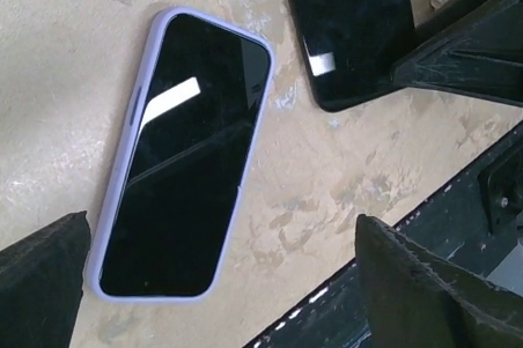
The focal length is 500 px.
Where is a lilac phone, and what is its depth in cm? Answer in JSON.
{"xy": [222, 249], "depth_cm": 28.1}
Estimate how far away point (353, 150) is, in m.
0.35
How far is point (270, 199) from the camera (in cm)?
31.2
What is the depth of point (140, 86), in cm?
23.6
